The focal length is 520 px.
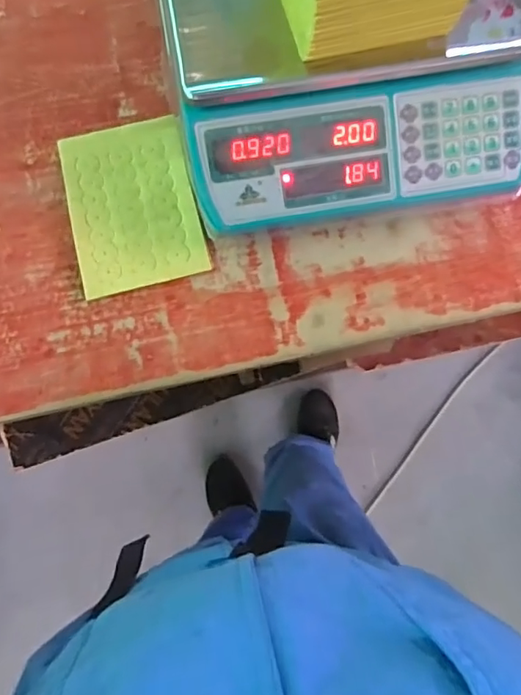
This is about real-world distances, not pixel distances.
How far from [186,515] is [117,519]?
0.178 m

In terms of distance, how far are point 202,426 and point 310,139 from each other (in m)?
1.000

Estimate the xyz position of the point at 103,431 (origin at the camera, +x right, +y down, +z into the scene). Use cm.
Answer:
(-27.1, 13.7, 94.5)

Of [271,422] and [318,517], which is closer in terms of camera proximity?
[318,517]

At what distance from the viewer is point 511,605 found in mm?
1258

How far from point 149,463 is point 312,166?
1.080m

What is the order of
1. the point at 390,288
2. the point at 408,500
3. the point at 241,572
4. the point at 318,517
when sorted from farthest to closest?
the point at 408,500
the point at 318,517
the point at 390,288
the point at 241,572

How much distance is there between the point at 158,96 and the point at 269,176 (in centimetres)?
16.5

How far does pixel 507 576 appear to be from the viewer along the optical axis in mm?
1275

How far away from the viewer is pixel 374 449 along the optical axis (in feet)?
4.266

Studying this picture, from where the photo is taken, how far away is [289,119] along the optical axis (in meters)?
0.406

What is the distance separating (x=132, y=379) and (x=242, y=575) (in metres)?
0.224

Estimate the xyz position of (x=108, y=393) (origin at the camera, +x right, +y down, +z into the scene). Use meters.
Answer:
(-0.128, 0.035, 0.456)

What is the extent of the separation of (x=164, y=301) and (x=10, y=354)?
13.6cm

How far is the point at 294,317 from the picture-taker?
0.461 meters

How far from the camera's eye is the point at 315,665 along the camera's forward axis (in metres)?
0.231

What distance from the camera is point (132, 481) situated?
1375 mm

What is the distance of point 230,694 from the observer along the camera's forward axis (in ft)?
0.743

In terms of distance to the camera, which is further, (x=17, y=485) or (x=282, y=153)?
(x=17, y=485)

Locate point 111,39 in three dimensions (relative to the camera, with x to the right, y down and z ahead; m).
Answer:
(-0.152, -0.315, 0.492)

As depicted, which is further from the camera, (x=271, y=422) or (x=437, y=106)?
(x=271, y=422)

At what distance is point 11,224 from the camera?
469 millimetres

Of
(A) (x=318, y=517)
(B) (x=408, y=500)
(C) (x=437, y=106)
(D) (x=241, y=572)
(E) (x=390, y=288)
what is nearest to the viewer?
(D) (x=241, y=572)
